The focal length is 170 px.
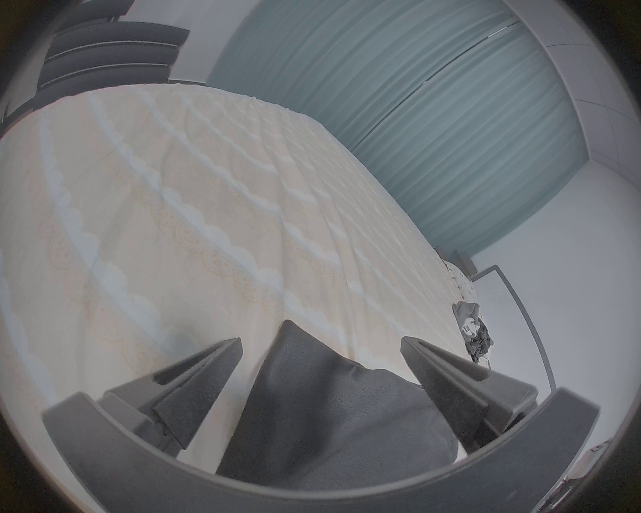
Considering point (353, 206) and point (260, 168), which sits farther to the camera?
point (353, 206)

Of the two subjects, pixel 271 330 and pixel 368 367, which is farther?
pixel 368 367

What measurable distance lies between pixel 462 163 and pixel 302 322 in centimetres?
179.5

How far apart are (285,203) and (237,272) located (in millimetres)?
119

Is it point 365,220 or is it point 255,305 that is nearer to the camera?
point 255,305

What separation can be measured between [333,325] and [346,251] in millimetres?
120

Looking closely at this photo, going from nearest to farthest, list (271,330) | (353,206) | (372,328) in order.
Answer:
1. (271,330)
2. (372,328)
3. (353,206)

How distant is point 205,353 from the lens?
6.6 centimetres

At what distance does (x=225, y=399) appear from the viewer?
7.2 centimetres

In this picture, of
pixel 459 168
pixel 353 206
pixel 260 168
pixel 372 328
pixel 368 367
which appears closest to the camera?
pixel 368 367

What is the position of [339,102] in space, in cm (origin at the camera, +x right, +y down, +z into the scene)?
(16.3, -123.4, 109.8)

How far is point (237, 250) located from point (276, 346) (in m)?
0.08

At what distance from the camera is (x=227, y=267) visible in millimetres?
120

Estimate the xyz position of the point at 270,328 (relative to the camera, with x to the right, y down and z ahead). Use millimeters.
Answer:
(-35, 52, 118)

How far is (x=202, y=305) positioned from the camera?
0.309 ft

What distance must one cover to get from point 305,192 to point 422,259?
0.64 metres

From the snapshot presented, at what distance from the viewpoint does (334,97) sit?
3.529ft

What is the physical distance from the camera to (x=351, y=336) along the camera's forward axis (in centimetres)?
16.4

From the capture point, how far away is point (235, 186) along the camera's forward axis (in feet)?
0.55

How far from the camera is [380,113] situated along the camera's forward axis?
1.08m

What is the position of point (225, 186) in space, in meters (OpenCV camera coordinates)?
(-0.097, -0.073, 0.160)

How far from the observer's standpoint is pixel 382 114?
108.2 cm

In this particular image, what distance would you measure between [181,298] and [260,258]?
0.07 metres
